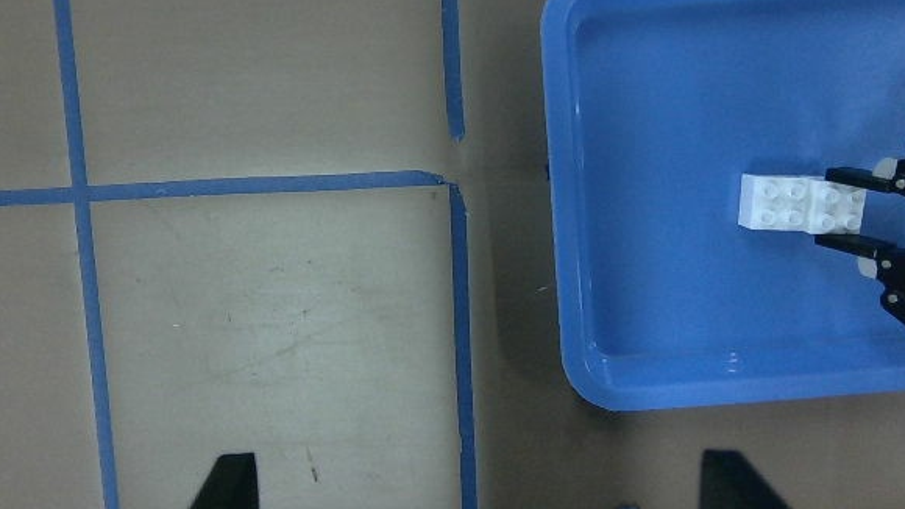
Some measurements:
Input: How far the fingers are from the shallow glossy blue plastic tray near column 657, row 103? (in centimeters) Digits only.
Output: 33.3
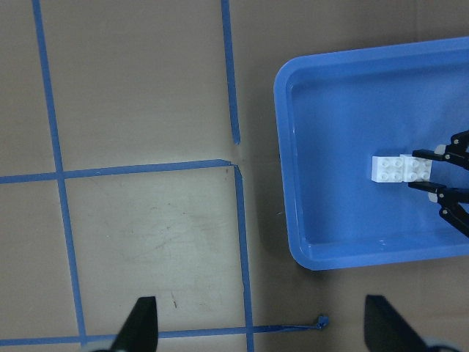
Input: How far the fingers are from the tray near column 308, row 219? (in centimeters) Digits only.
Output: 30.8
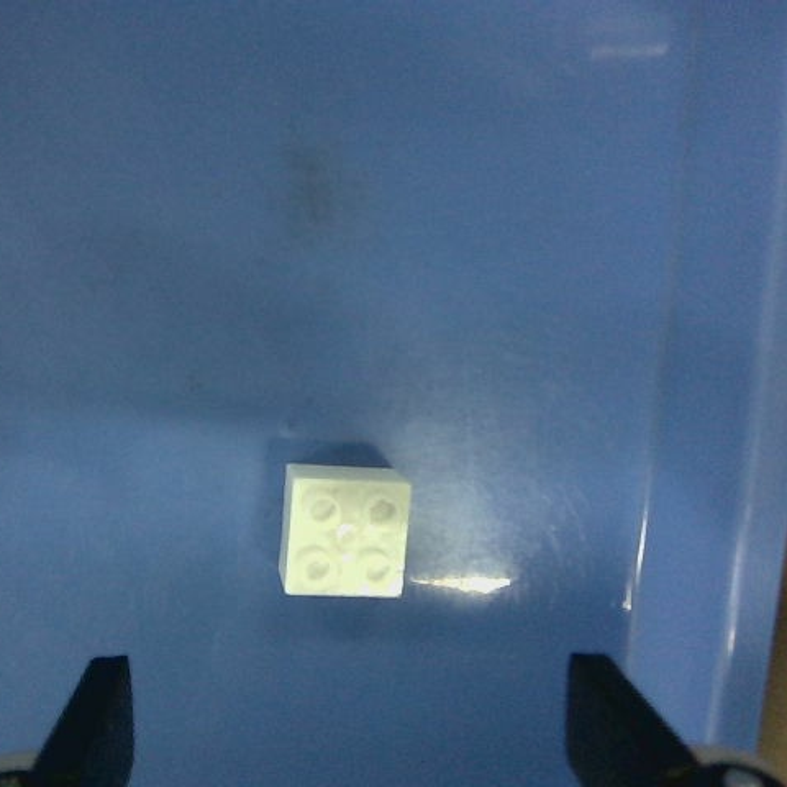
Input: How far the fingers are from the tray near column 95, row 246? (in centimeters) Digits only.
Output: 14.8
